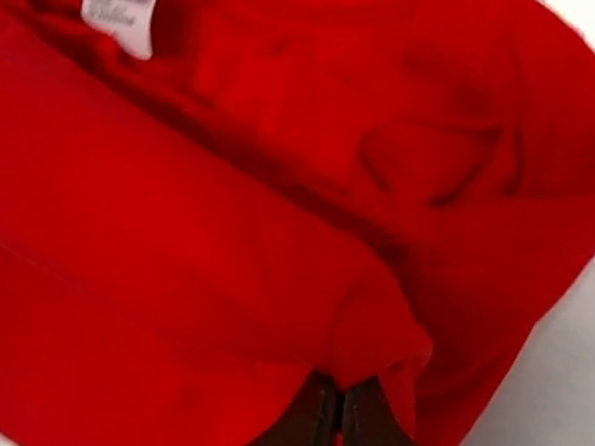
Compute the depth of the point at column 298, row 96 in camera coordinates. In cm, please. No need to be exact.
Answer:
21
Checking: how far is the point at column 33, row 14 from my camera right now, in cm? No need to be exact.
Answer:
23
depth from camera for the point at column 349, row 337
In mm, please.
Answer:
141
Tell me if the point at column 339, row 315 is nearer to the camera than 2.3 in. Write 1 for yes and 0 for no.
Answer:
0
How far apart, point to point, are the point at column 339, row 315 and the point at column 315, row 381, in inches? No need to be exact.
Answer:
1
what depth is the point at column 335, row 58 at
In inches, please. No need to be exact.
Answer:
8
